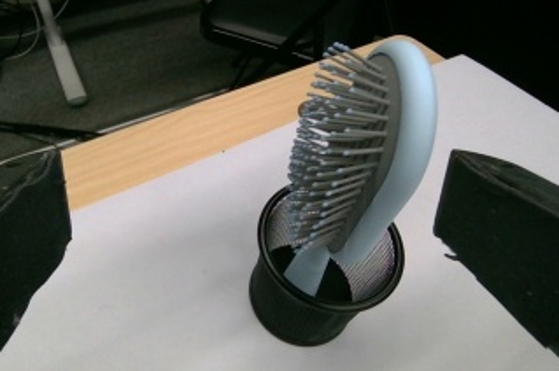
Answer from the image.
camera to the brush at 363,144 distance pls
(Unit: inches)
Approximately 5.7 in.
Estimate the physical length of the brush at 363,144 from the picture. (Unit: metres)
0.105 m end to end.
